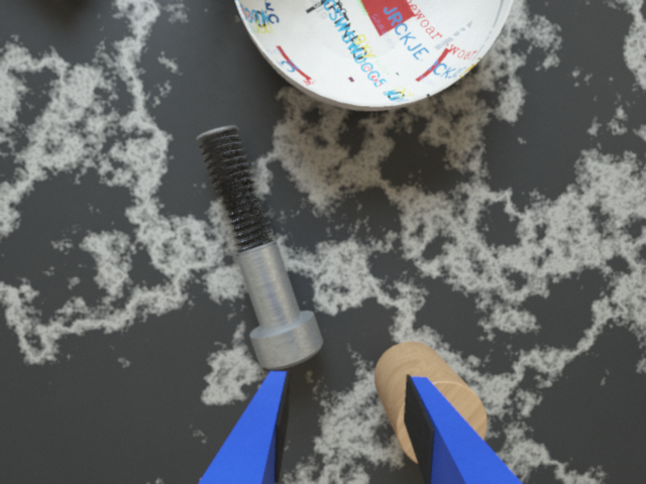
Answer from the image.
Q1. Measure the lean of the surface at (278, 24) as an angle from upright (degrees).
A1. 52 deg

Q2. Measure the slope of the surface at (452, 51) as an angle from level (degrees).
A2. 51 deg

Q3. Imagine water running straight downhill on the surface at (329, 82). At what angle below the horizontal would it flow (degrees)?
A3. 39 deg

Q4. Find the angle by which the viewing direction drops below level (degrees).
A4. 84 deg

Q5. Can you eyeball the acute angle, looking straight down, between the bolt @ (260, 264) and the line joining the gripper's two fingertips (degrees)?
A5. 70 deg

